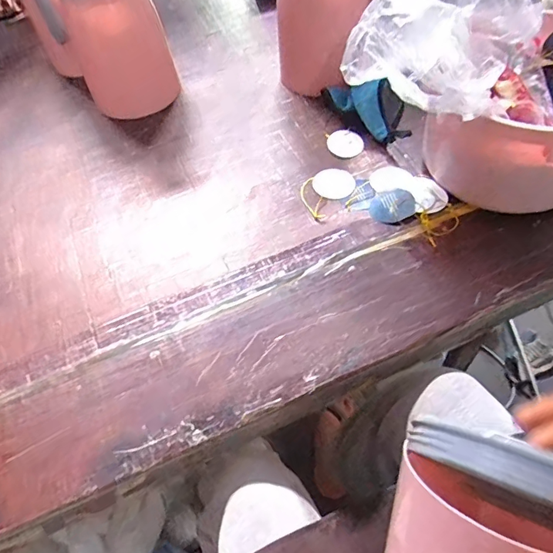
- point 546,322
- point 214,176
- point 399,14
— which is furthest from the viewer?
point 546,322

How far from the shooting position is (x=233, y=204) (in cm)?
60.8

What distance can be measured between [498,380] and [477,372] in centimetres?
5.2

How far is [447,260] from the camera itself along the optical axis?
1.691 ft

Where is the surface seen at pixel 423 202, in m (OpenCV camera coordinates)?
(0.177, -0.090, 0.558)

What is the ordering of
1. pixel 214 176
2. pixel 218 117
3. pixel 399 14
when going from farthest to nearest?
pixel 218 117
pixel 214 176
pixel 399 14

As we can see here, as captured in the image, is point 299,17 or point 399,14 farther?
point 299,17

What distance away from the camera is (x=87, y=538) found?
2.546 feet

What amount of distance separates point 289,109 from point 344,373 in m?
0.430

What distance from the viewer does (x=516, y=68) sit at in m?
0.555

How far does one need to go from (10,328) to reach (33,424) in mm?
128

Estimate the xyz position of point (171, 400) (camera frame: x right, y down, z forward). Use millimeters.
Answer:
(-102, 121, 452)

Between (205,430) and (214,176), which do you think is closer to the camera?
(205,430)

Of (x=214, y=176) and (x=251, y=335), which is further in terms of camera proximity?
(x=214, y=176)

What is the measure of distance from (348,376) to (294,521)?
141 mm

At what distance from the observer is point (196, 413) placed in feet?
1.449

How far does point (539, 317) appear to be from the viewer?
3.958 feet

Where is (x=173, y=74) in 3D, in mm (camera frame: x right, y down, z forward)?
(-164, -323, 739)

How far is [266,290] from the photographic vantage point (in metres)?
0.516

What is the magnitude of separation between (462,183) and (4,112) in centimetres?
74.2

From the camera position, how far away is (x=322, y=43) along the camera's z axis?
68.8 cm

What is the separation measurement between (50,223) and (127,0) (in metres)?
0.325

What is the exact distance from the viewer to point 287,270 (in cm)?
52.9
